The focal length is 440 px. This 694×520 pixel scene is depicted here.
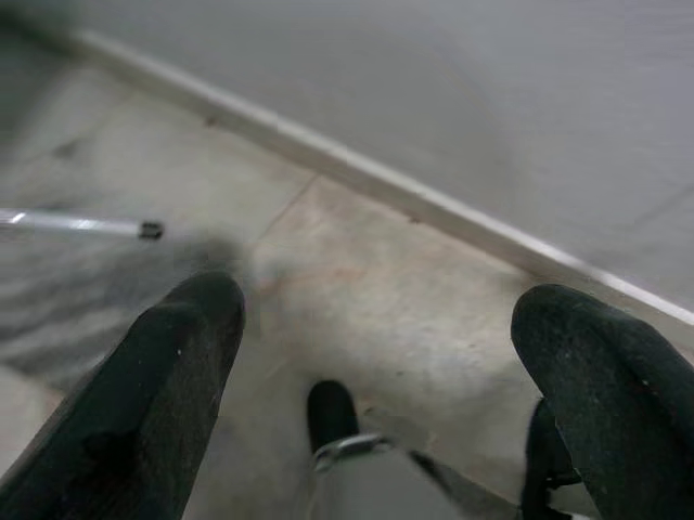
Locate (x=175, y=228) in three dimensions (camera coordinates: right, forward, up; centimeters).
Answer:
(-30.5, 75.4, 5.9)

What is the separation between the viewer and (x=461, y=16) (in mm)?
345

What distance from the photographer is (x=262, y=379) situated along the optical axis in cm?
65.0

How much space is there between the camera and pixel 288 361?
657 millimetres

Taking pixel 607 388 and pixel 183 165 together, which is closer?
pixel 607 388

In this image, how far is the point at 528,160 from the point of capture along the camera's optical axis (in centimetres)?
46.6

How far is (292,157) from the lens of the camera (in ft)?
2.417

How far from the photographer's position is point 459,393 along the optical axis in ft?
2.129

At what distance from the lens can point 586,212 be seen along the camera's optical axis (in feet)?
1.646

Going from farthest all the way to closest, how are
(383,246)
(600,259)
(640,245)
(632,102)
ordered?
1. (383,246)
2. (600,259)
3. (640,245)
4. (632,102)

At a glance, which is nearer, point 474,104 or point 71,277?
point 474,104

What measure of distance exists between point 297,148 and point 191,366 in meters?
0.659

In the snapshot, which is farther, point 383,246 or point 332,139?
point 383,246

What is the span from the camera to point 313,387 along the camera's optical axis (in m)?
0.644

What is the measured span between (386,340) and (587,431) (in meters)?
0.597

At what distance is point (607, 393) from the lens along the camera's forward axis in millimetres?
70

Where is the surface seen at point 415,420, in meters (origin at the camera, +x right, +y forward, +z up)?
(0.096, 0.638, -0.233)

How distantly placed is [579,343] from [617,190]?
44.5 centimetres

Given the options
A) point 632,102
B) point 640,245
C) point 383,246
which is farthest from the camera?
point 383,246

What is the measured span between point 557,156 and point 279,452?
52.7 cm

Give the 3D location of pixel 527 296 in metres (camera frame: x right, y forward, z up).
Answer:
(0.039, 0.097, -0.008)

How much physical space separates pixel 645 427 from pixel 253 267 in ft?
2.191

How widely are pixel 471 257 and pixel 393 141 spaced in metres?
0.246
